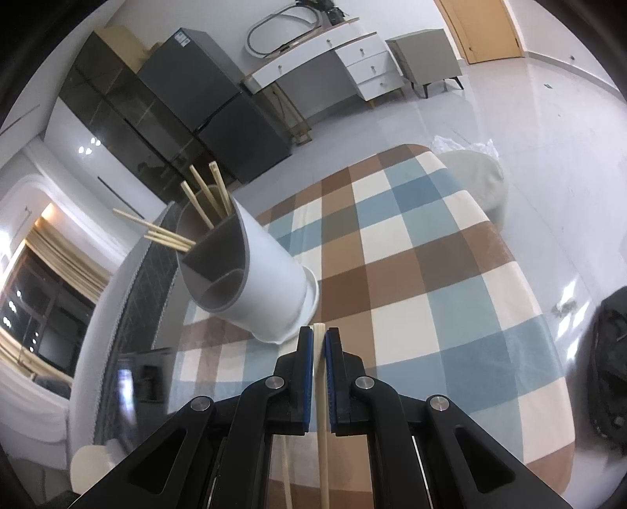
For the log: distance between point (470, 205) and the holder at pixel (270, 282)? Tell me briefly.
Roughly 0.256 m.
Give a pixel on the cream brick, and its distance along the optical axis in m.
I can't tell, because I don't see any cream brick.
